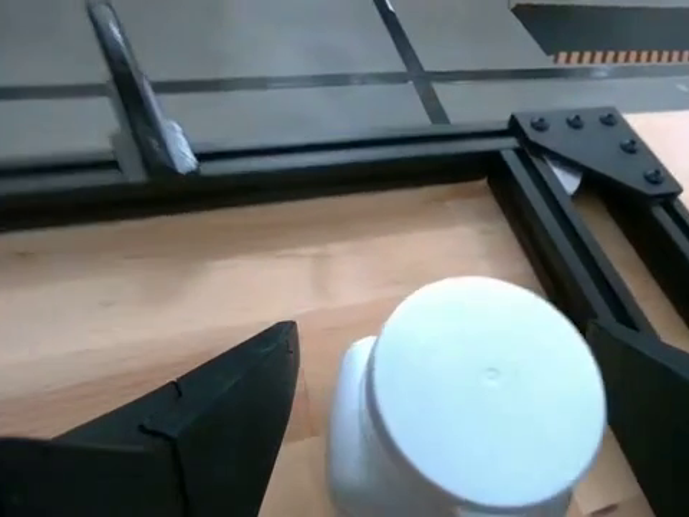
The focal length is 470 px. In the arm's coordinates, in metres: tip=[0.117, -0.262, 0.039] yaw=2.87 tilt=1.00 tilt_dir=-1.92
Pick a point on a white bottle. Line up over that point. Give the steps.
White bottle: pixel (468, 395)
Spot straight below the gripper: (451, 338)
Error right in the picture ~ -0.004 m
Error up in the picture ~ -0.025 m
Picture right, in the arm's axes = (cos(yaw), sin(yaw)) = (cos(2.87), sin(2.87)) = (-0.963, 0.268)
Picture up, in the arm's axes = (-sin(yaw), cos(yaw)) = (-0.268, -0.963)
Move = error right * picture right + error up * picture up = -0.004 * (-0.963, 0.268) + (-0.025) * (-0.268, -0.963) = (0.011, 0.023) m
Target = tip + move = (0.117, -0.262) + (0.011, 0.023) = (0.128, -0.239) m
Length of the move = sqrt(0.011**2 + 0.023**2) = 0.025 m
Lined up already (within 0.02 m)? 0.025 >= 0.02, so no
